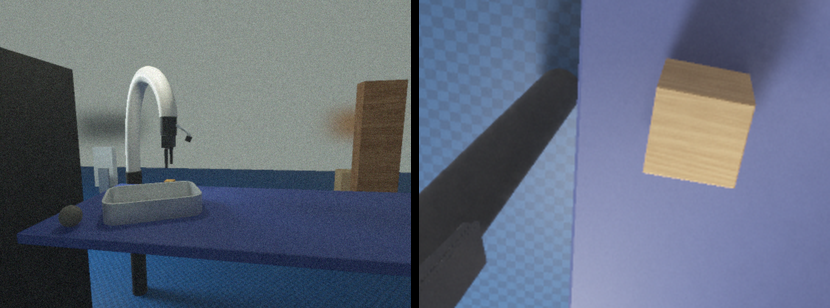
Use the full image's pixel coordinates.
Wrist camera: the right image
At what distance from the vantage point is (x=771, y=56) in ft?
0.67

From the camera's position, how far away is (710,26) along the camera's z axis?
0.20 metres

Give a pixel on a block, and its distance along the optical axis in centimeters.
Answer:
(699,123), 18.3 centimeters

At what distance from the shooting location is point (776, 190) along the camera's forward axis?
234mm

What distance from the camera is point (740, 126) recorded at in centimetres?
18.1

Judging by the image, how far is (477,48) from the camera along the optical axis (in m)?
1.04
